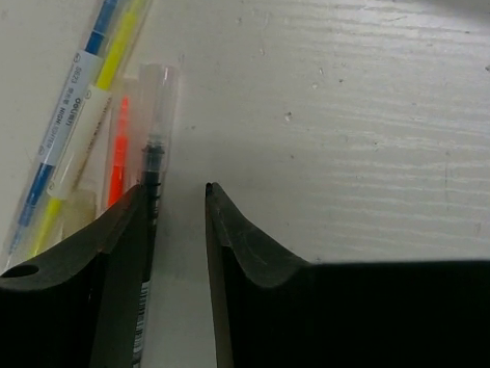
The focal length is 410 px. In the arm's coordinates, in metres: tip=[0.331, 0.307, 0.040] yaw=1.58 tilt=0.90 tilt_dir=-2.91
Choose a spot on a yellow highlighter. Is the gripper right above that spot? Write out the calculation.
Yellow highlighter: pixel (98, 97)
Where the gripper would land: (181, 190)
Error right in the picture ≈ -0.032 m
Error up in the picture ≈ 0.036 m
Picture right, in the arm's axes = (cos(yaw), sin(yaw)) = (cos(1.58), sin(1.58)) = (-0.009, 1.000)
Picture up, in the arm's axes = (-sin(yaw), cos(yaw)) = (-1.000, -0.009)
Move = error right · picture right + error up · picture up = -0.032 · (-0.009, 1.000) + 0.036 · (-1.000, -0.009) = (-0.036, -0.032) m
Target = tip + move = (0.331, 0.307) + (-0.036, -0.032) = (0.295, 0.275) m
Length of the move = √((-0.036)² + (-0.032)²) = 0.048 m
Lined up (within 0.02 m)? 0.048 ≥ 0.02, so no
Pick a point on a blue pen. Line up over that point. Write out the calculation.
Blue pen: pixel (86, 66)
Where the gripper would land: (181, 190)
Error right in the picture ≈ -0.036 m
Error up in the picture ≈ 0.048 m
Picture right, in the arm's axes = (cos(yaw), sin(yaw)) = (cos(1.58), sin(1.58)) = (-0.009, 1.000)
Picture up, in the arm's axes = (-sin(yaw), cos(yaw)) = (-1.000, -0.009)
Move = error right · picture right + error up · picture up = -0.036 · (-0.009, 1.000) + 0.048 · (-1.000, -0.009) = (-0.048, -0.036) m
Target = tip + move = (0.331, 0.307) + (-0.048, -0.036) = (0.283, 0.271) m
Length of the move = √((-0.048)² + (-0.036)²) = 0.060 m
Lined up to begin with (within 0.02 m)? 0.060 ≥ 0.02, so no
